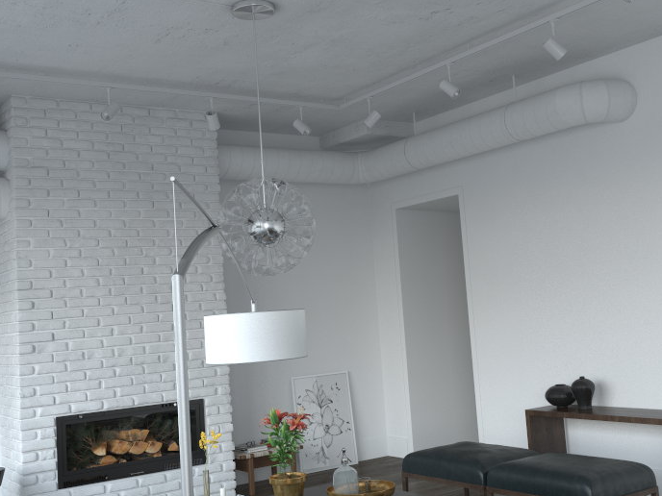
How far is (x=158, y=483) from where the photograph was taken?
22.0 ft

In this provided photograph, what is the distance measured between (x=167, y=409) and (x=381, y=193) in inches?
124

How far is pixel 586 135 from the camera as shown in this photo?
6443 mm

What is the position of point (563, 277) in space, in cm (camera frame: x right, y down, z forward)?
(183, 23, 666)

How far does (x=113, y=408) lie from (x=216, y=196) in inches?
74.4

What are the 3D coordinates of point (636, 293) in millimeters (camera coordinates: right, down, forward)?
(2206, 330, 6092)

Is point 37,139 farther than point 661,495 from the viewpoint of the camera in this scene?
Yes

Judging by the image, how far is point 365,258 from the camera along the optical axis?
8.70 m

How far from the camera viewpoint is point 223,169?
742 centimetres

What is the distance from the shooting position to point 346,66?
6183mm

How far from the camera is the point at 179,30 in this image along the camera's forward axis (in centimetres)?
521

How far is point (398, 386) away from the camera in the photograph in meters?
8.45

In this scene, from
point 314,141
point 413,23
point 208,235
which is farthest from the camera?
point 314,141

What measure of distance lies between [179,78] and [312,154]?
6.47 ft

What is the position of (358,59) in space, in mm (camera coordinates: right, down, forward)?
(195, -1341, 6009)

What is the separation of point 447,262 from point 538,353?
206 cm

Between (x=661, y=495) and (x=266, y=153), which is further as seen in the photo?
(x=266, y=153)

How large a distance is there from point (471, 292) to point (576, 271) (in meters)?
1.23

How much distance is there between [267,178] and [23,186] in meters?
2.48

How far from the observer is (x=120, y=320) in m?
6.64

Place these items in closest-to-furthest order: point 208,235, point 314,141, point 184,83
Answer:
point 208,235
point 184,83
point 314,141

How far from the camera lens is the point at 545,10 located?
5.21m

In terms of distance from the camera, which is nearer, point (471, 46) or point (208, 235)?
point (208, 235)
